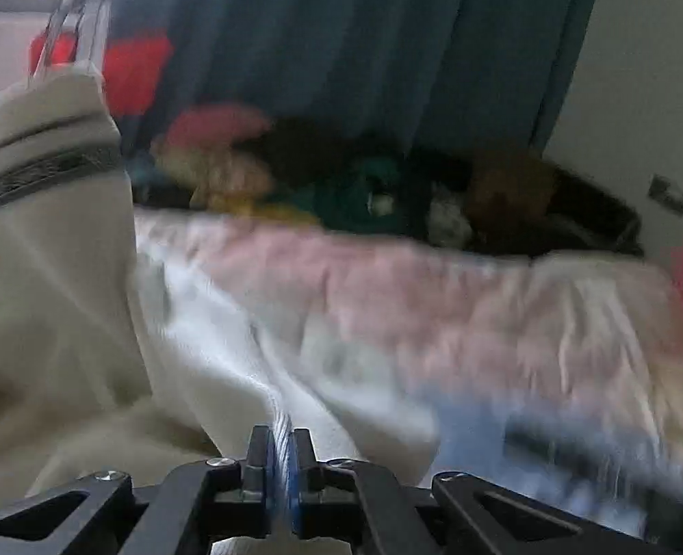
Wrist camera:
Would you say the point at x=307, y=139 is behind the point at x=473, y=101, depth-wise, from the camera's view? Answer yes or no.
no
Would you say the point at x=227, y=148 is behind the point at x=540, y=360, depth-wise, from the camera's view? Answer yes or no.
yes
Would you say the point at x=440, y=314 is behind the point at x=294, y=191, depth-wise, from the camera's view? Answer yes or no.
no
